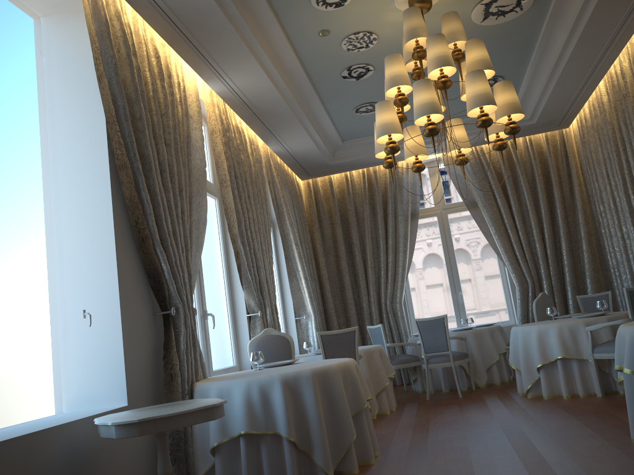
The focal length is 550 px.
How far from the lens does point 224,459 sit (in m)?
4.14

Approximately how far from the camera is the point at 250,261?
6.85 m

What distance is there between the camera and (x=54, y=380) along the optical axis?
418cm

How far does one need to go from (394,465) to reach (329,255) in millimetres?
6488

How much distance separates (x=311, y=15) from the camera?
569cm

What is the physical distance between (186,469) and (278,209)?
5.29 meters

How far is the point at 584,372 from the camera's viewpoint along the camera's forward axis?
6.13m

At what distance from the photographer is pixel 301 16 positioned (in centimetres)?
568

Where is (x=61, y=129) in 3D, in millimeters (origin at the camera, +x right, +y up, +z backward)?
(-2087, 883, -4487)

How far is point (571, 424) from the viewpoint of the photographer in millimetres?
4803

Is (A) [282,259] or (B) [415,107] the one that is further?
(A) [282,259]

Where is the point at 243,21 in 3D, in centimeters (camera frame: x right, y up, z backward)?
(-71, 208, -527)

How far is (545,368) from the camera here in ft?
20.8

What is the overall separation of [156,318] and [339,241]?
5978mm

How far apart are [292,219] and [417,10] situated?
438cm

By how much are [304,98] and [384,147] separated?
2.39 metres

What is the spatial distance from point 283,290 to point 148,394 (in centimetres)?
506

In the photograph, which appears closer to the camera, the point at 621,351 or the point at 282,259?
the point at 621,351

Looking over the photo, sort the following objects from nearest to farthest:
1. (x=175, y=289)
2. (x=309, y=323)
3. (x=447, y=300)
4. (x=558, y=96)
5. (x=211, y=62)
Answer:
(x=175, y=289) < (x=211, y=62) < (x=558, y=96) < (x=309, y=323) < (x=447, y=300)

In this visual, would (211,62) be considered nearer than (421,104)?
No

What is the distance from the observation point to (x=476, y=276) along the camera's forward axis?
16.4m

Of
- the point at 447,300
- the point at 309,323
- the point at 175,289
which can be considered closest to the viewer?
the point at 175,289

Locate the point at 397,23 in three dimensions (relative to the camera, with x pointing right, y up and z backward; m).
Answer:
(0.89, 2.37, -6.08)
